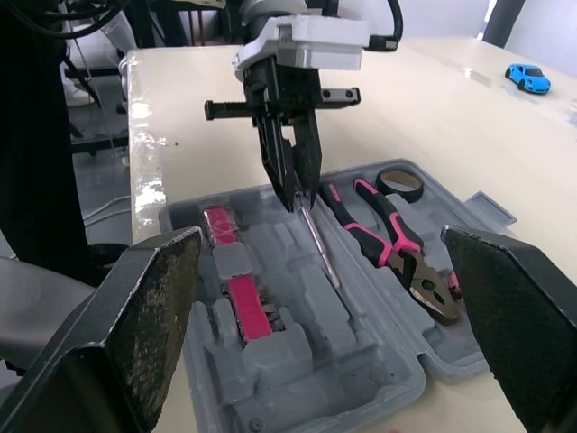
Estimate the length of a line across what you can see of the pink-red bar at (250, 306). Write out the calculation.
Physical size ≈ 1.5 cm
Edges: (236, 311), (260, 303)
Size in the image = √((260 − 236)² + (311 − 303)²) = 25 px
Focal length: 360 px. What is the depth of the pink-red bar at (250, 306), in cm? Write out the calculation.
Depth = focal length × physical size / size in the image = 360 × 1.5 / 25 = 21.6 cm
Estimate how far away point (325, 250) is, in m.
0.257
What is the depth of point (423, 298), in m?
0.227
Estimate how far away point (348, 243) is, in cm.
26.1
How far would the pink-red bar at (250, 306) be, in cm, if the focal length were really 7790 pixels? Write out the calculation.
Depth = focal length × physical size / size in the image = 7790 × 1.5 / 25 = 467.4 cm
